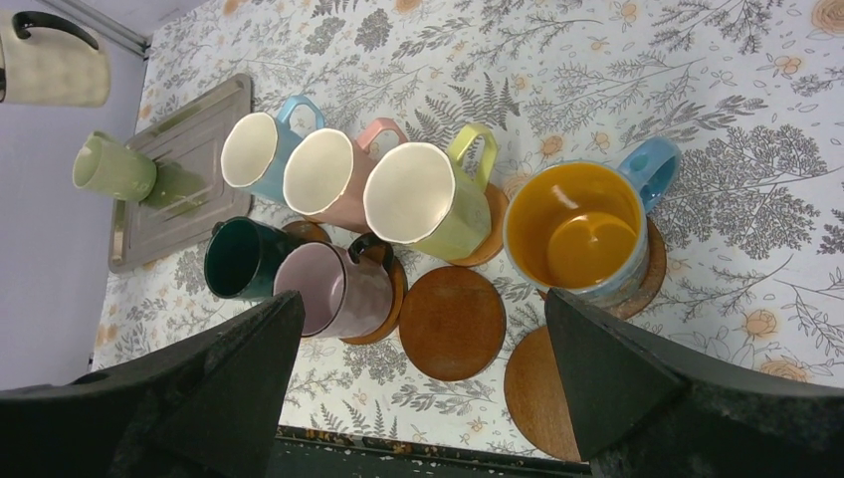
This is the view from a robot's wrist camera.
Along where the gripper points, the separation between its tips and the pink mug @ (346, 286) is 12.8 cm.
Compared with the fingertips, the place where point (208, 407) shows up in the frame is lower.
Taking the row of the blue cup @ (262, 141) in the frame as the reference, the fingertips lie below it.
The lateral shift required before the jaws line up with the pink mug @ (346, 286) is 6.8 cm to the left.
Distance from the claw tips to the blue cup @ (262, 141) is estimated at 36.3 cm.
